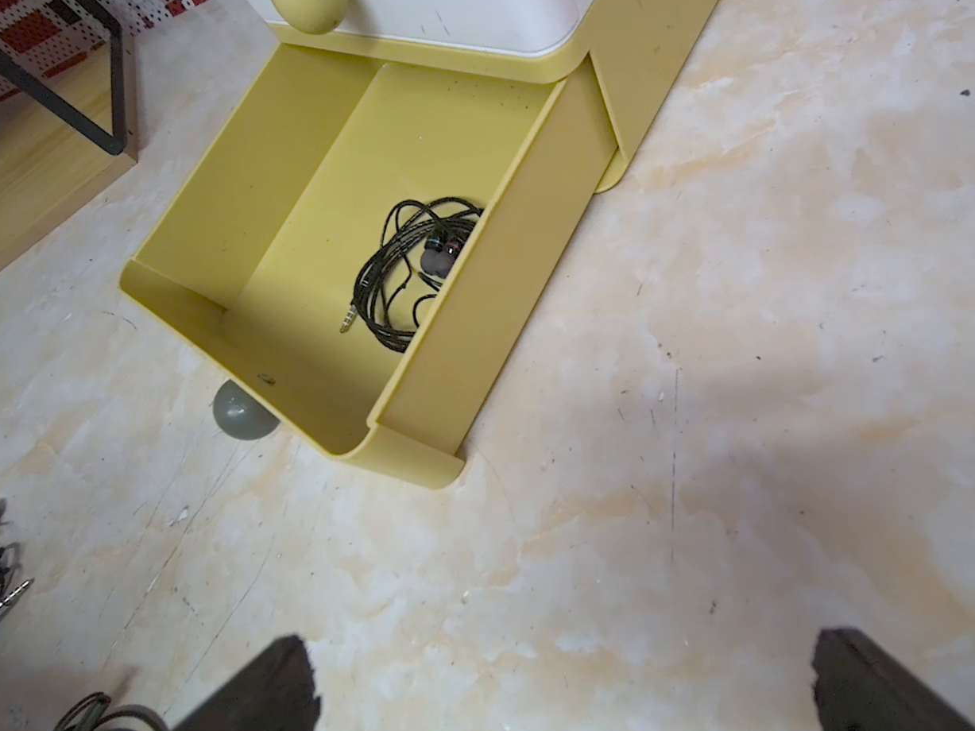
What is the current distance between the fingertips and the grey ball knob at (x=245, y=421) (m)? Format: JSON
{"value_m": 0.207}
